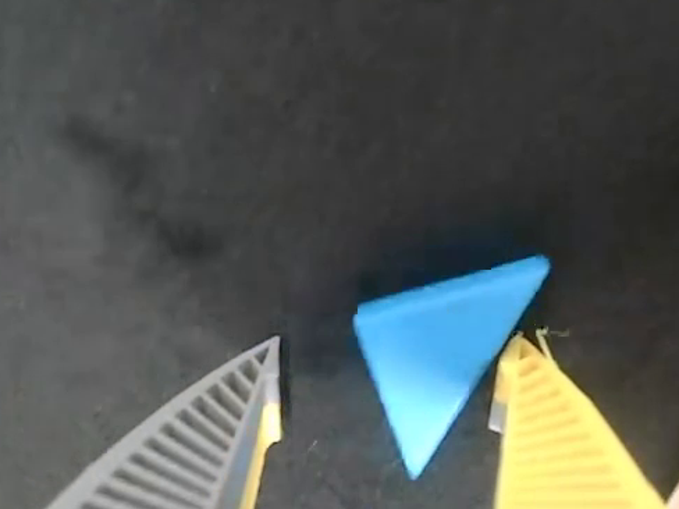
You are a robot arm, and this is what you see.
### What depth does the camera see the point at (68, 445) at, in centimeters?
about 13.7 centimeters

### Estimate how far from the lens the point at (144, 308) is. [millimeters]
about 123 millimeters

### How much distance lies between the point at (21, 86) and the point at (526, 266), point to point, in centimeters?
about 9.2 centimeters

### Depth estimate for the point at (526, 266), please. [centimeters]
about 10.7 centimeters

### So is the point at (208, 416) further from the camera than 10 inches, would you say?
no

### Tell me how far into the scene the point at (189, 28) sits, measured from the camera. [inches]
about 4.0 inches

